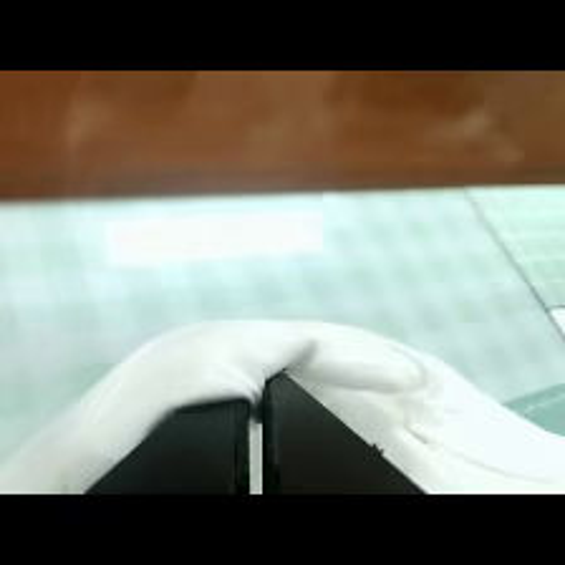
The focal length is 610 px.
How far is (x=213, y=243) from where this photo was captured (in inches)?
29.62

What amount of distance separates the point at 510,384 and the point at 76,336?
1.821 feet

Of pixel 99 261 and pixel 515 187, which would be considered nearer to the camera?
pixel 99 261

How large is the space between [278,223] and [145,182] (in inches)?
7.27

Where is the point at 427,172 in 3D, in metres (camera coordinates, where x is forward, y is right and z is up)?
(1.035, 0.281, 0.205)

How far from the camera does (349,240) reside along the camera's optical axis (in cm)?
85.8

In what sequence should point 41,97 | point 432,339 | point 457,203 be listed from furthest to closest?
point 457,203 > point 432,339 > point 41,97

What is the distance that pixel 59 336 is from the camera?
23.51 inches

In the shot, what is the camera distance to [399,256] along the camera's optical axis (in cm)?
88.2

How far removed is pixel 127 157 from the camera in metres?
0.749

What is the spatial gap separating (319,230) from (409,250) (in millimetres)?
152

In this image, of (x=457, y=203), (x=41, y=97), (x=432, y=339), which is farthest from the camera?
(x=457, y=203)

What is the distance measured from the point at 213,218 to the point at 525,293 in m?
0.514

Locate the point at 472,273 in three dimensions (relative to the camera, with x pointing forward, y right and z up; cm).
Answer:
(92.7, 32.1, 2.9)

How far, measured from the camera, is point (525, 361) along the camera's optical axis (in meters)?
0.844

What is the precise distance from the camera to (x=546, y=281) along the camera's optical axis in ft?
3.249

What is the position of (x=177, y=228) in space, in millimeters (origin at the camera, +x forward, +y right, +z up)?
(744, -105, 79)

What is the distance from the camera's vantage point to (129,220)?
2.364 ft

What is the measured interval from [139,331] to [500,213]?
0.717 m

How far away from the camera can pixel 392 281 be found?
2.767ft

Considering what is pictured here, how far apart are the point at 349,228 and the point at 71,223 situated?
1.277 feet

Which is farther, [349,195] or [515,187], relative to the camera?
[515,187]
